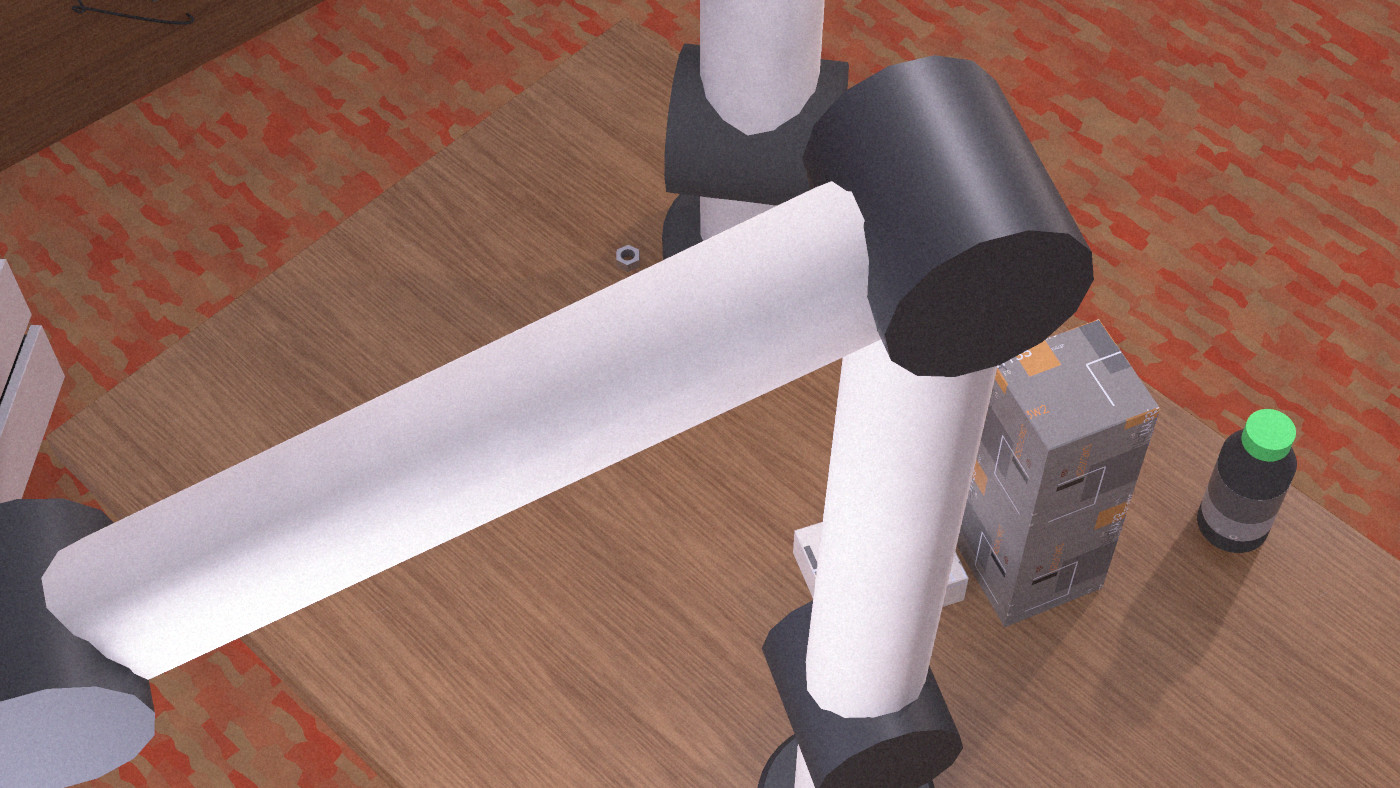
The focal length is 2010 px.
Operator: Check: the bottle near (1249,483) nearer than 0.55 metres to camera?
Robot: nope
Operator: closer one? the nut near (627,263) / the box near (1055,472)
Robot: the box
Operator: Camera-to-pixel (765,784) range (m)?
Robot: approximately 1.17 metres
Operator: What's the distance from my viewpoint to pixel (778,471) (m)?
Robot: approximately 1.34 metres
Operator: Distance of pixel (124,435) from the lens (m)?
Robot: approximately 1.36 metres
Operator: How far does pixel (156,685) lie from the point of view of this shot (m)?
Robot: approximately 2.06 metres
